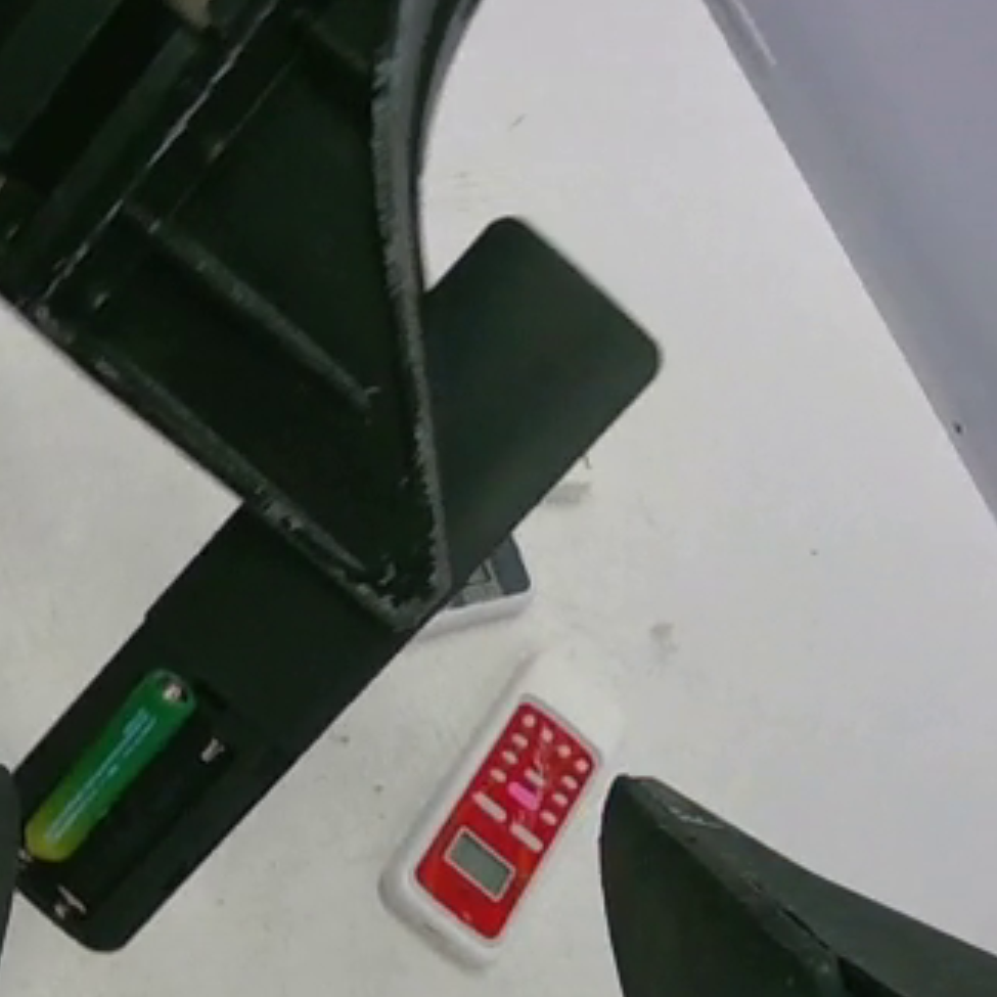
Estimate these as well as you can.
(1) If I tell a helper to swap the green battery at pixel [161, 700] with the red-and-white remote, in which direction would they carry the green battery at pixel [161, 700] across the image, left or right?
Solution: right
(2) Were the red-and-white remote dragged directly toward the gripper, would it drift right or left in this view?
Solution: left
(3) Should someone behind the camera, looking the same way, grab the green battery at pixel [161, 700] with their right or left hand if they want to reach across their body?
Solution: right
